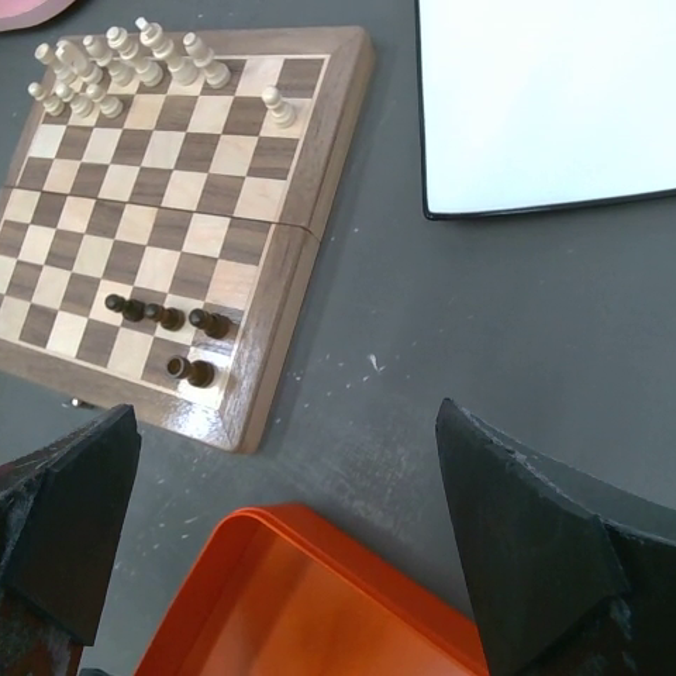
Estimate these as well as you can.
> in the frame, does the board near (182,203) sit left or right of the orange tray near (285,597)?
Left.
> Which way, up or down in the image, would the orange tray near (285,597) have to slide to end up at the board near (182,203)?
Up.
